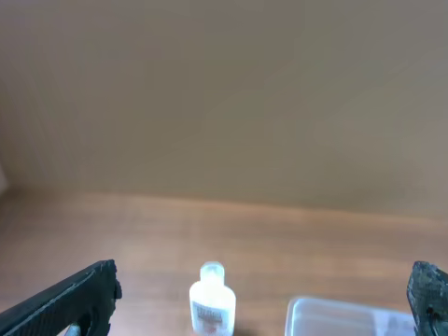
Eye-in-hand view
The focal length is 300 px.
Which direction and how far sideways to align the fingertips with the white Calamol bottle?
A) 6.5 cm to the left B) 6.5 cm to the right
Answer: A
Up or down, and how much, to bring the fingers in line with the white Calamol bottle in the wrist camera picture?
A) 24.7 cm down B) 24.7 cm up
Answer: A
How deep is the white Calamol bottle relative to the fingertips, in the gripper's pointing direction?
A) 20.1 cm B) 9.4 cm C) 6.5 cm D) 13.8 cm
Answer: A
